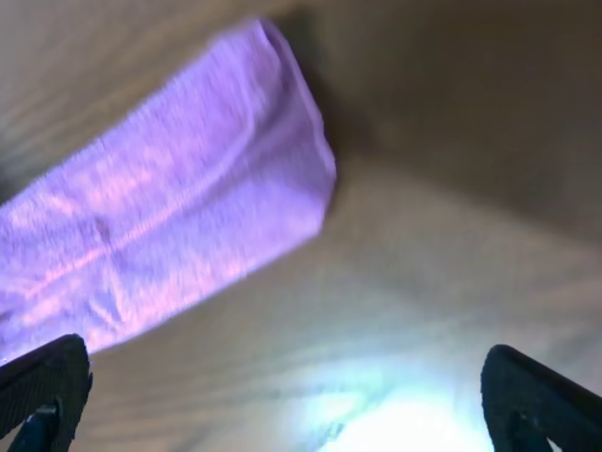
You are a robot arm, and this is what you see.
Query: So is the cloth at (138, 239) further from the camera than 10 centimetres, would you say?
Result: yes
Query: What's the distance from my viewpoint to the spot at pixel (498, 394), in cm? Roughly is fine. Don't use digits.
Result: nine centimetres
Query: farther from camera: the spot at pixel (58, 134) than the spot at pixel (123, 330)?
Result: yes
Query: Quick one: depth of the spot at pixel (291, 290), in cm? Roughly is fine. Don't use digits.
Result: twenty-one centimetres
